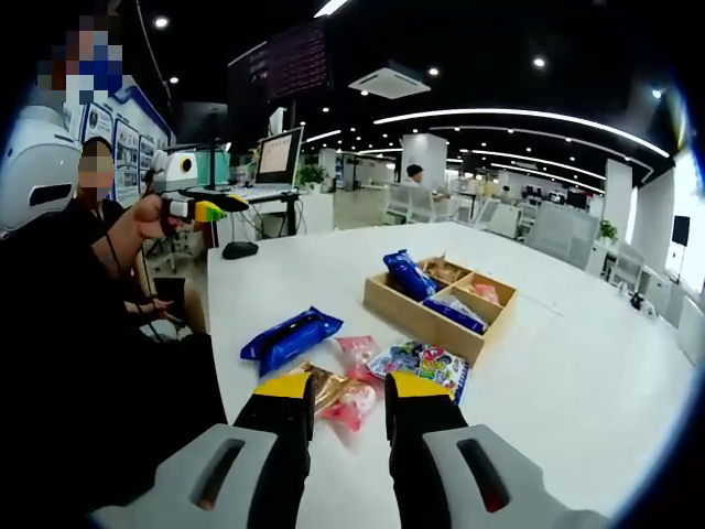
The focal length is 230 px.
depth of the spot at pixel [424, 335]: 0.291 m
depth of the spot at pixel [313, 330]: 0.253 m
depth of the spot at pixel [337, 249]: 0.632 m
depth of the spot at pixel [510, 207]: 4.130 m
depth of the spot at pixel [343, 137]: 4.875 m
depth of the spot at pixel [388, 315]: 0.340 m
